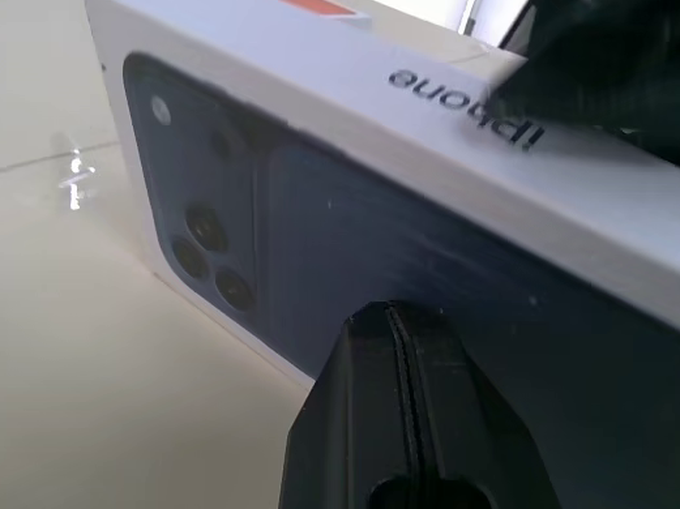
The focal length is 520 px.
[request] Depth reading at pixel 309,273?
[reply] 4.4 inches
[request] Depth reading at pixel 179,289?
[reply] 6.6 inches
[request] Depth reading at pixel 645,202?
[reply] 2.9 inches
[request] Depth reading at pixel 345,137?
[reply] 3.5 inches
